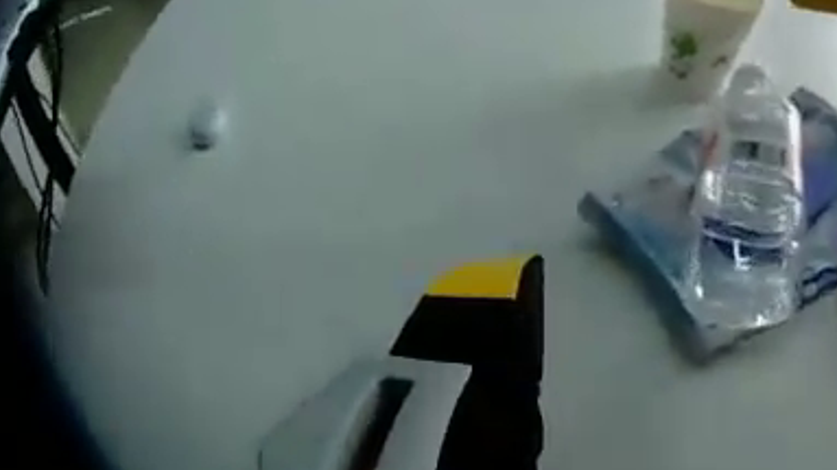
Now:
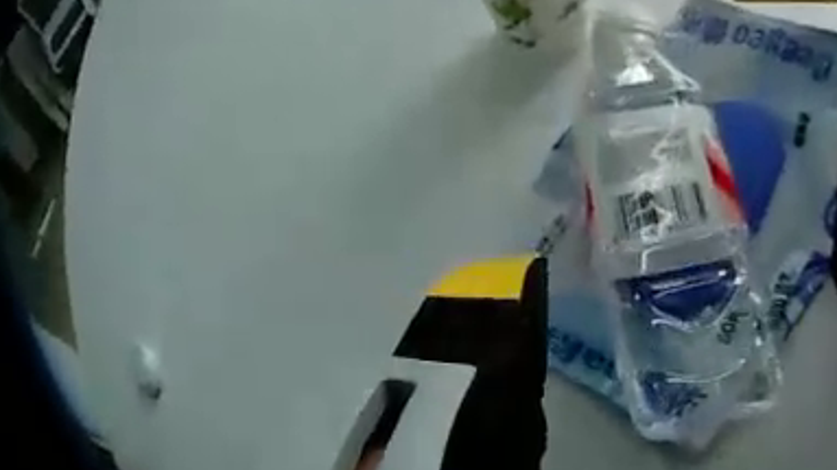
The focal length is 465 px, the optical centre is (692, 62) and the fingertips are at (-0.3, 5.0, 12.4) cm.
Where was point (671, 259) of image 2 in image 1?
[747, 219]
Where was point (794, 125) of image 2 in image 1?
out of view
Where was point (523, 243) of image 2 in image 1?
[618, 189]
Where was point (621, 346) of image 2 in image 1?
[695, 266]
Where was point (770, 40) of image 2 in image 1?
out of view
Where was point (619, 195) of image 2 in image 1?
[725, 168]
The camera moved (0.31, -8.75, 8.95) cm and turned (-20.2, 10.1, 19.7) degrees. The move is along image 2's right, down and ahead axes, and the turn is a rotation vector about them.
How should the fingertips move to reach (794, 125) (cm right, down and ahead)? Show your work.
Match in image 1: out of view, so can't triangulate
Depth ≈ 22.8 cm
Right of the camera = (x - centre x) * depth / focal length = (794 - 692) * 22.8 / 465 = 5.0 cm
Down from the camera = (y - centre y) * depth / focal length = (125 - 62) * 22.8 / 465 = 3.1 cm
From the fingertips = (right, down, depth) - fingertips = (5.0, 3.1, 22.8) - (-0.3, 5.0, 12.4) = (5.3, -1.9, 10.4) cm
If I closed now, would that point be between the fingertips? no
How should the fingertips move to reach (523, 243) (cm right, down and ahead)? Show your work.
Match in image 1: (618, 189)
Lens distortion: too large to triangulate
Depth ≈ 18.8 cm
Right of the camera ≈ -7.6 cm
Down from the camera ≈ 8.1 cm
From the fingertips = (right, down, depth) - fingertips = (-7.6, 8.1, 18.8) - (-0.3, 5.0, 12.4) = (-7.3, 3.1, 6.4) cm
If I closed now, would that point be between the fingertips? no
